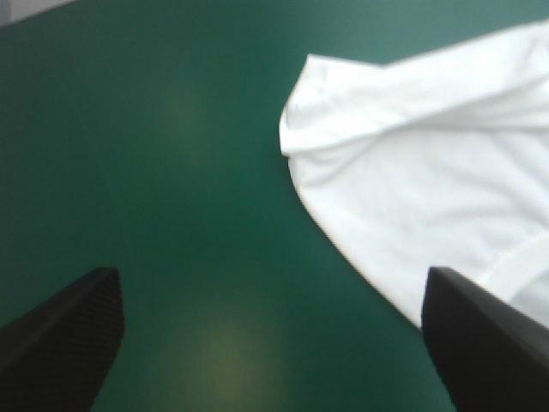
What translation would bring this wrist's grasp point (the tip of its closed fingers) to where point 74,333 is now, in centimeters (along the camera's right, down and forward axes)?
(-4.5, 0.1, -2.6)

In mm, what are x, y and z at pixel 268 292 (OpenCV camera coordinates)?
(-2, 83, 327)

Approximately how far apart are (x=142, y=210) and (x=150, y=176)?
0.031m

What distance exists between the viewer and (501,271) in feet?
0.927

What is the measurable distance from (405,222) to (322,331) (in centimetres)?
9.9

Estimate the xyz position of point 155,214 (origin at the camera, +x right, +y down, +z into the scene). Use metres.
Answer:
(-0.100, 0.025, 0.367)

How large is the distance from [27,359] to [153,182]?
30.4 cm

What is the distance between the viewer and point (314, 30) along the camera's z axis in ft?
1.173

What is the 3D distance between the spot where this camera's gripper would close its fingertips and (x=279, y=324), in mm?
213

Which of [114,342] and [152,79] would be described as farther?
[152,79]

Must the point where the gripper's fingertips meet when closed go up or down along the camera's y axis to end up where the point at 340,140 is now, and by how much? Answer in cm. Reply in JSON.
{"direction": "up", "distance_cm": 6.6}

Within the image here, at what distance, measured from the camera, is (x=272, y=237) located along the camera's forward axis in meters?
0.334

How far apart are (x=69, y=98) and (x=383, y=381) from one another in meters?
0.372

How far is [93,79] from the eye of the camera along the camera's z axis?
1.357ft

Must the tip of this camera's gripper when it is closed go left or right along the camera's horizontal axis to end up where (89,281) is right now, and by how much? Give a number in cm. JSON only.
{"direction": "left", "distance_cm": 4.6}

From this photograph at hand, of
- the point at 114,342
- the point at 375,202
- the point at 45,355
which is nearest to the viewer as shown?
the point at 45,355

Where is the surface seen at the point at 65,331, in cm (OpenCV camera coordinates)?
(-4.3, 3.1, 9.0)

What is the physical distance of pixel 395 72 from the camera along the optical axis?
1.077ft

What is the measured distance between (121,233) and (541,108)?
0.340 meters

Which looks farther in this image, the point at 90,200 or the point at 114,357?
the point at 90,200

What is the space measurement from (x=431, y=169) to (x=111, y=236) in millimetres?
270

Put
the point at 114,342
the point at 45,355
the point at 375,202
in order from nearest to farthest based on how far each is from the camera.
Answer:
the point at 45,355, the point at 114,342, the point at 375,202

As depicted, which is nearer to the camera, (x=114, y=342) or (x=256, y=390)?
(x=114, y=342)

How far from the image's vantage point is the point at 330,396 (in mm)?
301

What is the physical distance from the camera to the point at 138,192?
375mm

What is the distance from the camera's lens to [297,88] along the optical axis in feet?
1.126

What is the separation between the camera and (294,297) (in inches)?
12.62
